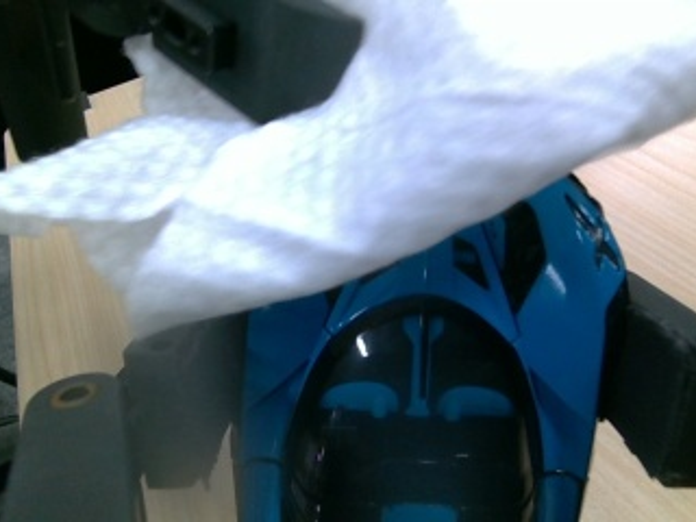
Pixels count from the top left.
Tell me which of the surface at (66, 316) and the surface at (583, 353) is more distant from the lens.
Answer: the surface at (66, 316)
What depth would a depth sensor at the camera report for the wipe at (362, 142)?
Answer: 6.6 cm
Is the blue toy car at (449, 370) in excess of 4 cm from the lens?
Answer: yep
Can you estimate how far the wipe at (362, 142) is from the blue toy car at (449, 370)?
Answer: 3.6 cm
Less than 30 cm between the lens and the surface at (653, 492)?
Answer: yep
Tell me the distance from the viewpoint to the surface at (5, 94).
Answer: 15.0 cm
